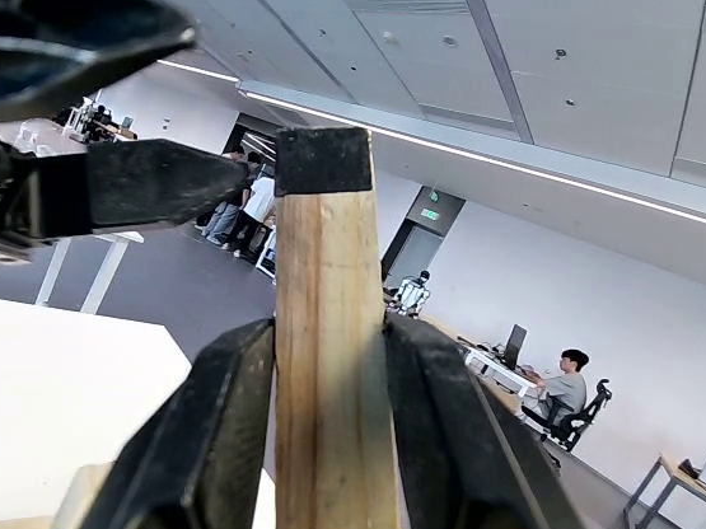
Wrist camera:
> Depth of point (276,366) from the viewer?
~93 millimeters
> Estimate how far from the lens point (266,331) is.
~91 millimeters
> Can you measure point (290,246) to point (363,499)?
~63 millimeters
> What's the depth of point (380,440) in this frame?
~87 millimeters
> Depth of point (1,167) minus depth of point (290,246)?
~25 millimeters
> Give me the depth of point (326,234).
~102 millimeters
